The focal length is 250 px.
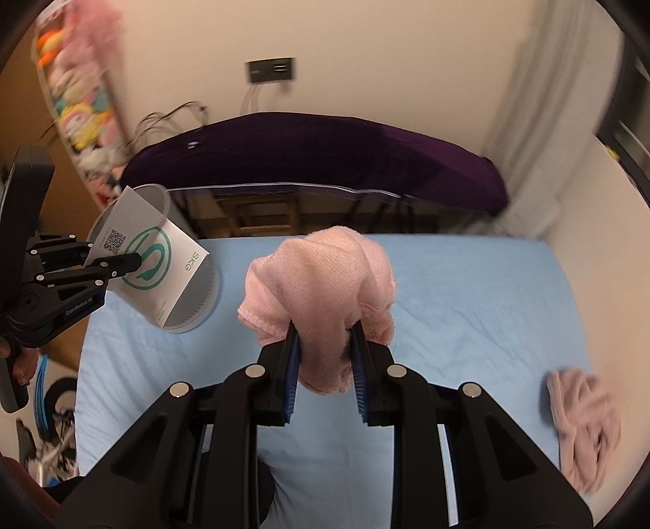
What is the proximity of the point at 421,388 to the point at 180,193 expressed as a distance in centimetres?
91.4

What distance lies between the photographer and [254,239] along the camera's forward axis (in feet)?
2.251

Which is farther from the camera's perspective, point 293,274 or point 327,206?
point 327,206

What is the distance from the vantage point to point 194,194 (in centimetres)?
76.4

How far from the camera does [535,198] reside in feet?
2.143

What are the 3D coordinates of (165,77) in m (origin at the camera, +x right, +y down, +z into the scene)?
(-0.573, -0.664, 0.567)

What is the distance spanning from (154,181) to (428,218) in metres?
1.344

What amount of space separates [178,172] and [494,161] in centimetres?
127.2

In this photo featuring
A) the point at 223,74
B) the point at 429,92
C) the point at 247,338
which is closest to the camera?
the point at 247,338

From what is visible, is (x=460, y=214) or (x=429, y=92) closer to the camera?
(x=429, y=92)

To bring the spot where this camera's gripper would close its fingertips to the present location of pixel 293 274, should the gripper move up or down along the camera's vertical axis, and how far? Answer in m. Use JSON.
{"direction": "up", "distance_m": 0.032}

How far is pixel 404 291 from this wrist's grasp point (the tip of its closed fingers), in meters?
0.519

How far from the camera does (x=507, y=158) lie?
770 millimetres

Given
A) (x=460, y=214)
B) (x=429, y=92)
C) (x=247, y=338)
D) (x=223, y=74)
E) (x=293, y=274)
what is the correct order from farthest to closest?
(x=460, y=214) → (x=429, y=92) → (x=223, y=74) → (x=247, y=338) → (x=293, y=274)

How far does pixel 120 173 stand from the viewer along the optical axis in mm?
670

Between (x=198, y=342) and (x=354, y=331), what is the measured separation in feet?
1.778

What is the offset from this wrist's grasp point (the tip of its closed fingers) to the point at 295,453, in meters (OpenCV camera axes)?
(-0.063, 0.356, 0.273)

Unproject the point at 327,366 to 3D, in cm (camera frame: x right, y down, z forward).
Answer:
(0.1, 4.7, 10.7)

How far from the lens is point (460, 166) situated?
73.7 centimetres

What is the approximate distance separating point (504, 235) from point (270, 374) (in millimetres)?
1097

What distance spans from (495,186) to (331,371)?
982mm

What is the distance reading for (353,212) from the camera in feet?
4.058

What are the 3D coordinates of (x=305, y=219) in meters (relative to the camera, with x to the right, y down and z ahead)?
(-0.104, -0.223, 1.284)

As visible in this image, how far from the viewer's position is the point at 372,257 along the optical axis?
0.374 feet

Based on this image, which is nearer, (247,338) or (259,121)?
(247,338)

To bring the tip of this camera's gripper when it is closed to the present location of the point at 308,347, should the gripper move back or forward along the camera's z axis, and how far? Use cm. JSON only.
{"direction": "back", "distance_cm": 2.5}

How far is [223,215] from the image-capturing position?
49.16 inches
